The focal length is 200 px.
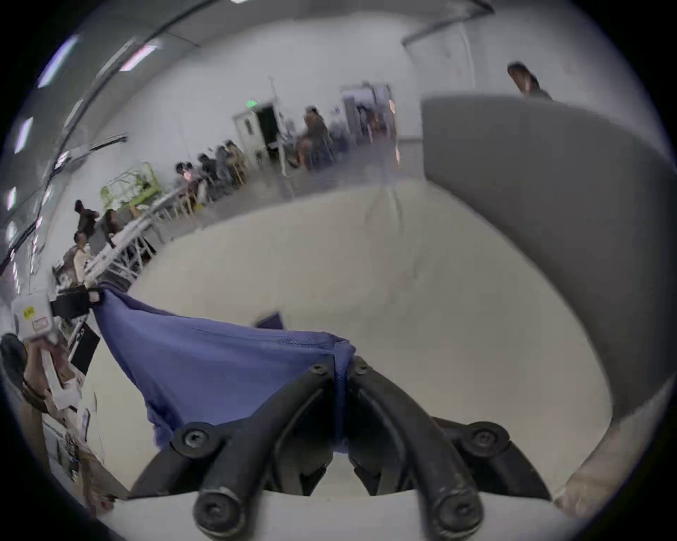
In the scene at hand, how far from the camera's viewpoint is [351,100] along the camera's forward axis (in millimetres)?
4860

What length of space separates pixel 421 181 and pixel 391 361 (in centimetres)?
107.4

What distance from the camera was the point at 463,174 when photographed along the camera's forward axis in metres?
0.715

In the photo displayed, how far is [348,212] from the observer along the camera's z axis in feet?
2.905

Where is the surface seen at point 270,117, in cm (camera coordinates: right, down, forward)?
(-211.5, -480.1, 483.3)

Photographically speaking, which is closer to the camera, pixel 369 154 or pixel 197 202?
pixel 197 202

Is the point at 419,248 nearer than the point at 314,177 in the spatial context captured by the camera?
Yes

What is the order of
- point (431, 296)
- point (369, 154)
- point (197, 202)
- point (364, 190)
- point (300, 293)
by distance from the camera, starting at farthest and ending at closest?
point (369, 154), point (197, 202), point (364, 190), point (300, 293), point (431, 296)

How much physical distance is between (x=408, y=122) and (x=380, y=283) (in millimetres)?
7431

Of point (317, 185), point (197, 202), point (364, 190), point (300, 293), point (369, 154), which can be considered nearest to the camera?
point (300, 293)

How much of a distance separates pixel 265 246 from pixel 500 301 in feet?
2.772

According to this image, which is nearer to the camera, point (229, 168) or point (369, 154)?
point (229, 168)

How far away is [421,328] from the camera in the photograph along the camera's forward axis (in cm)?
41.3

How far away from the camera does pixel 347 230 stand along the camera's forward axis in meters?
0.769

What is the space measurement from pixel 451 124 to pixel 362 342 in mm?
958

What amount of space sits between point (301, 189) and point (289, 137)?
1969 millimetres

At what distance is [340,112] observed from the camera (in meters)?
5.066

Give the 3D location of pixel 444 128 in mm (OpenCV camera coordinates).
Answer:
(503, -672, 704)

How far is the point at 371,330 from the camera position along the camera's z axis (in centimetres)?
43.6

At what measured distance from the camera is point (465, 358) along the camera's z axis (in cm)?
33.5

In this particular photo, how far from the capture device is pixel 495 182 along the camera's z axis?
535 millimetres

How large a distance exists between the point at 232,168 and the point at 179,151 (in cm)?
345.0

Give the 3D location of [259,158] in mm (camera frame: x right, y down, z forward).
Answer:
(-2572, -3662, 5552)
